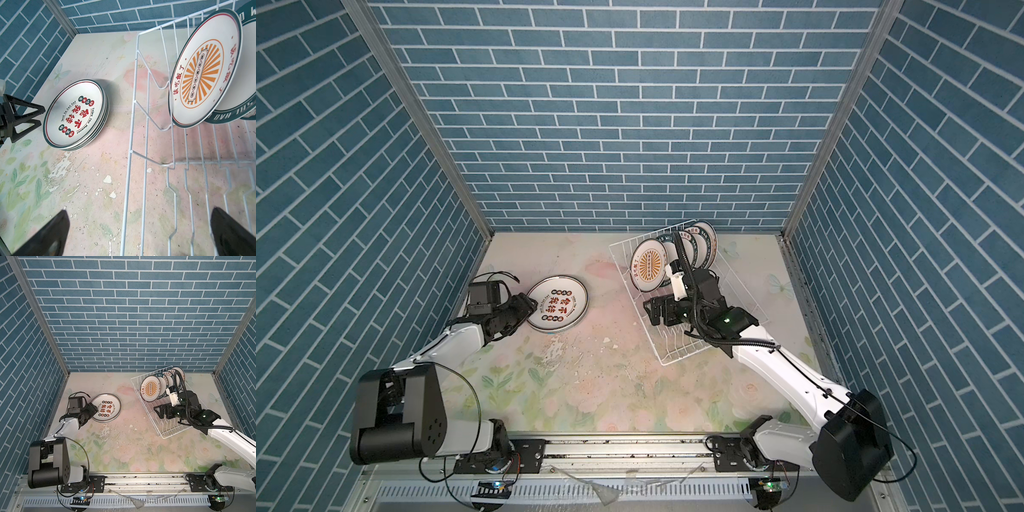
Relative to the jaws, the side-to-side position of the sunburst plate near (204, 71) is twelve centimetres to the right.
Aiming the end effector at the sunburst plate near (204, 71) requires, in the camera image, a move up.
